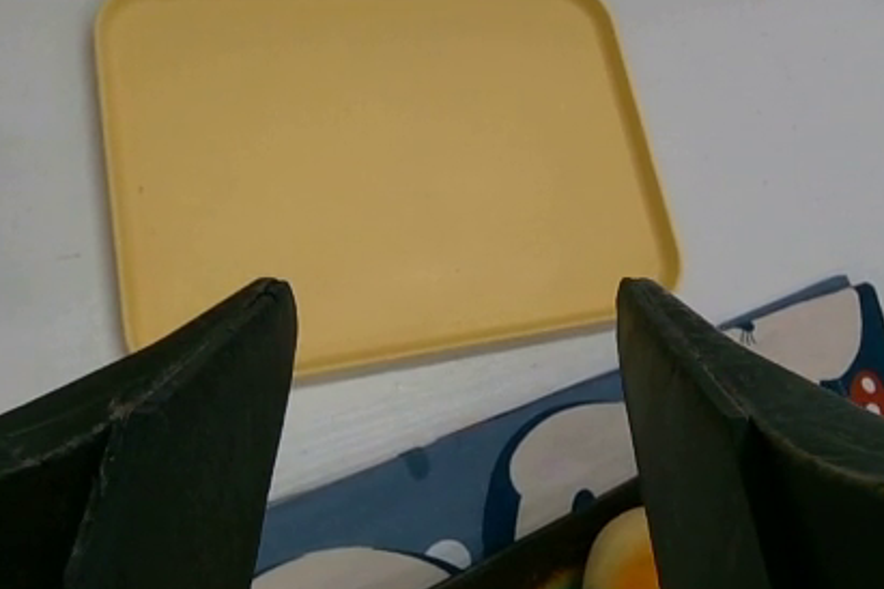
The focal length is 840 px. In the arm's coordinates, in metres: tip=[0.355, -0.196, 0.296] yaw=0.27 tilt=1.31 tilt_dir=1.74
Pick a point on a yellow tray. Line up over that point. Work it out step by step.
Yellow tray: at (418, 149)
Spot straight below the gripper: (273, 459)
Error right in the image: about 0.063 m
Error up in the image: about 0.168 m
Image right, in the arm's axes = (cos(yaw), sin(yaw)) = (cos(0.27), sin(0.27)) = (0.964, 0.267)
Image up, in the arm's axes = (-sin(yaw), cos(yaw)) = (-0.267, 0.964)
Move = error right * image right + error up * image up = 0.063 * (0.964, 0.267) + 0.168 * (-0.267, 0.964) = (0.016, 0.179) m
Goal = tip + move = (0.355, -0.196) + (0.016, 0.179) = (0.371, -0.017) m
Distance to move = sqrt(0.016^2 + 0.179^2) = 0.180 m
Lined up already (within 0.02 m)? 0.180 >= 0.02, so no
